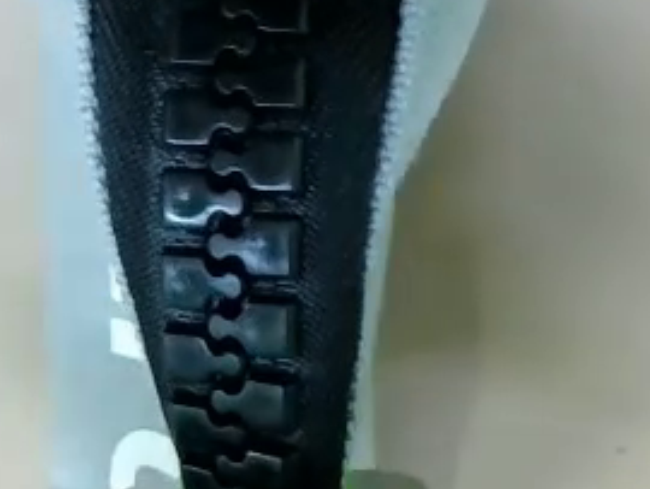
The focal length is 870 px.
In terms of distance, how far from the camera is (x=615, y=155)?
18.3 cm

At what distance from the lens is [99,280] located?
0.189 meters

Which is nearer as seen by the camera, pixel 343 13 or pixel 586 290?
pixel 343 13

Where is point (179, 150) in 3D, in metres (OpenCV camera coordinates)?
(-0.014, -0.009, 0.084)

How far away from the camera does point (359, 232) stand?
8.8 cm

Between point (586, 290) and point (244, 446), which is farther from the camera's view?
point (586, 290)

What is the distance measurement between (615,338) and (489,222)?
0.042 meters

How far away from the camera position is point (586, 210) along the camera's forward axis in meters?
0.187

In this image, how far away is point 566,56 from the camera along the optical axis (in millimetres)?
176

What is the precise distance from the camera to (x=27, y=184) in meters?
0.182

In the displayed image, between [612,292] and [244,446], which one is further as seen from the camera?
[612,292]

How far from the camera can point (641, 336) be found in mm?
195

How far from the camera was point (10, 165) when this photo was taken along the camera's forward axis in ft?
0.593

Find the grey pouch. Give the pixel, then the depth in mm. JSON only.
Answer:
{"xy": [261, 99], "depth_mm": 83}

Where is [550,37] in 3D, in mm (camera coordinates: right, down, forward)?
(47, -42, 175)

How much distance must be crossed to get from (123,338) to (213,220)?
115 mm

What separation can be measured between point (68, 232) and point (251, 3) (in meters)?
0.116

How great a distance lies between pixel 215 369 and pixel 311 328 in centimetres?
1.1
